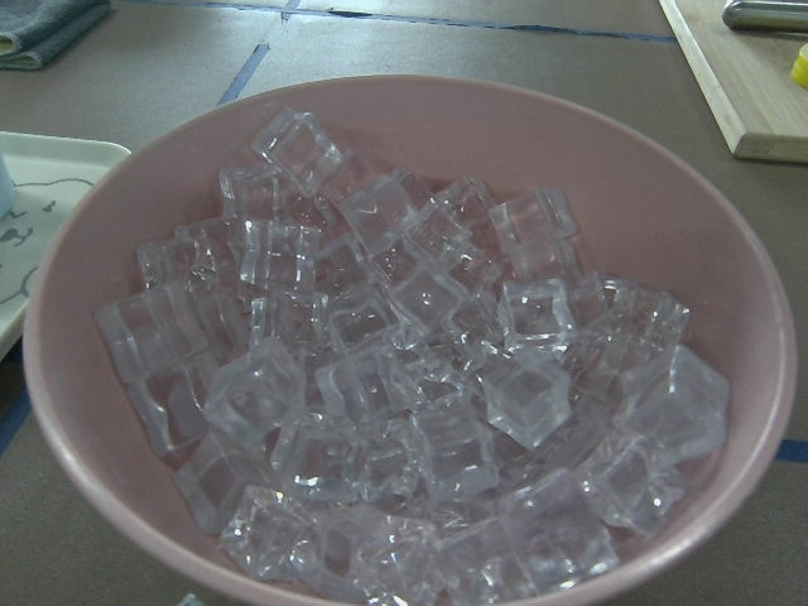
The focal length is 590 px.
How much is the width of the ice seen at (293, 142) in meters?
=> My estimate is 0.030 metres.
